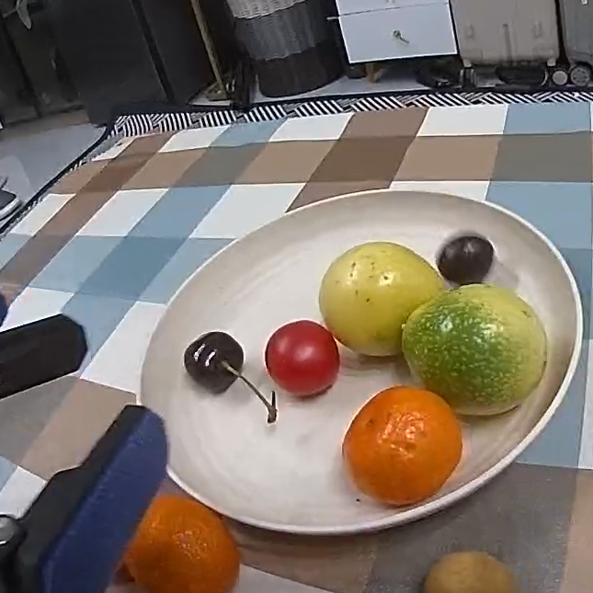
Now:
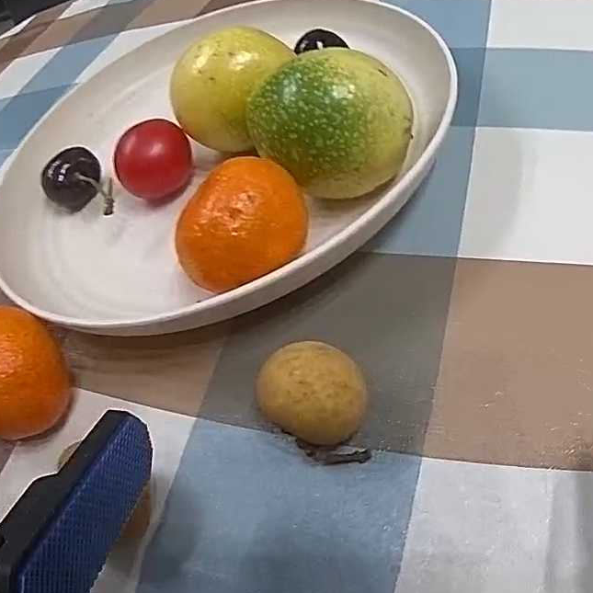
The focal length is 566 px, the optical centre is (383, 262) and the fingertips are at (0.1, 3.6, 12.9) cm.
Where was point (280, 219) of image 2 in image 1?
[445, 449]
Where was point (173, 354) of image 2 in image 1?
[335, 547]
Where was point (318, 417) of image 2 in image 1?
out of view
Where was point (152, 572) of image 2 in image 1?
out of view
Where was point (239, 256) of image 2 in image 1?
[412, 483]
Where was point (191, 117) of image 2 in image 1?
[341, 325]
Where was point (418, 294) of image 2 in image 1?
[548, 502]
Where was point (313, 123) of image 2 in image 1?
[473, 365]
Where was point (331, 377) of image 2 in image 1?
[490, 582]
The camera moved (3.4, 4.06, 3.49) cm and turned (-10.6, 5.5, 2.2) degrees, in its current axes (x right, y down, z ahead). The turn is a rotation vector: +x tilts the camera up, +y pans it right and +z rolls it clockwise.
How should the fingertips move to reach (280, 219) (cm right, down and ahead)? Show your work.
In image 1: (445, 449)
Lens distortion: too large to triangulate
Estimated depth ≈ 16.3 cm
Right of the camera = (x − centre x) × depth / focal length = (280 − 383) × 16.3 / 566 = -3.0 cm
Down from the camera = (y − centre y) × depth / focal length = (219 − 262) × 16.3 / 566 = -1.2 cm
From the fingertips = (right, down, depth) − fingertips = (-3.0, -1.2, 16.3) − (0.1, 3.6, 12.9) = (-3.1, -4.8, 3.4) cm
Between the fingers? no
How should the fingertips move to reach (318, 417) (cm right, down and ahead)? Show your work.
In image 1: out of view, so can't triangulate
Estimated depth ≈ 13.2 cm
Right of the camera = (x − centre x) × depth / focal length = (318 − 383) × 13.2 / 566 = -1.5 cm
Down from the camera = (y − centre y) × depth / focal length = (417 − 262) × 13.2 / 566 = 3.6 cm
From the fingertips = (right, down, depth) − fingertips = (-1.5, 3.6, 13.2) − (0.1, 3.6, 12.9) = (-1.6, 0.0, 0.3) cm
Between the fingers? yes
